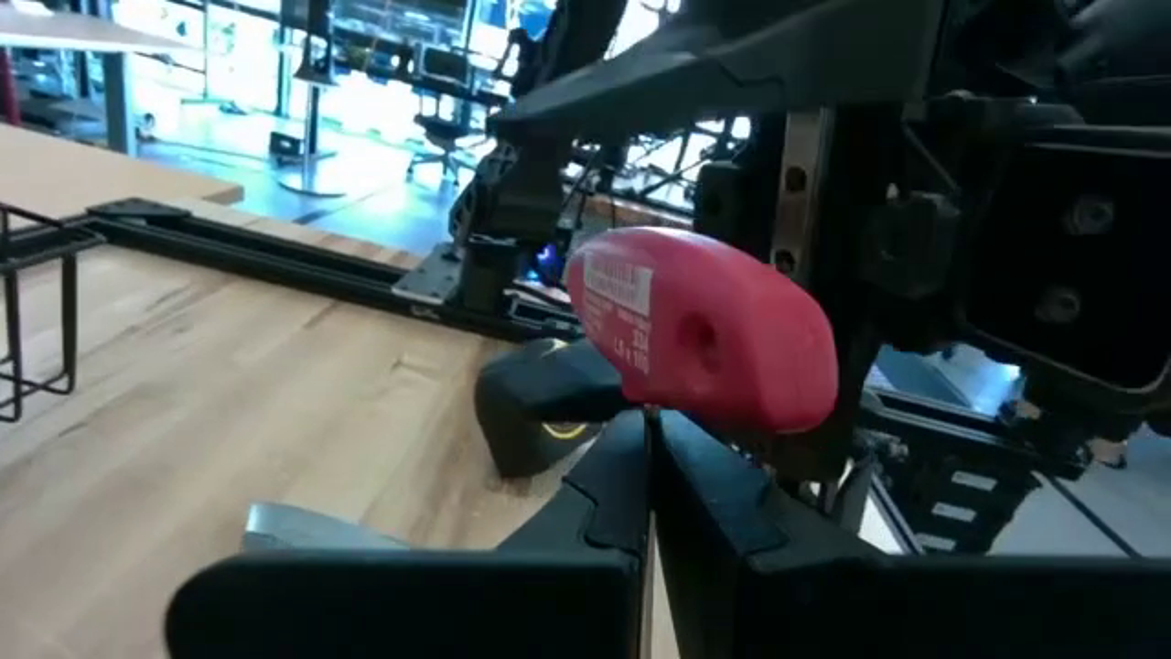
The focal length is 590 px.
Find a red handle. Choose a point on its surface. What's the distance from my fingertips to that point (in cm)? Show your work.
Where the fingertips would meet: pixel (646, 439), depth ≈ 11.0 cm
Red handle: pixel (709, 330), depth ≈ 8.6 cm
Ahead = object depth - fingertip depth = 8.6 - 11.0 = -2.4 cm
Right of the fingertips ≈ 0.7 cm
Down from the fingertips ≈ -2.0 cm
Straight-line distance = √(ahead² + right² + down²) = √((-2.4)² + 0.7² + (-2.0)²) = 3.2 cm
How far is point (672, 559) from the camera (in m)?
0.083
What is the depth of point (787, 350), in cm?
8.0
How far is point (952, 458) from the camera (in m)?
0.606
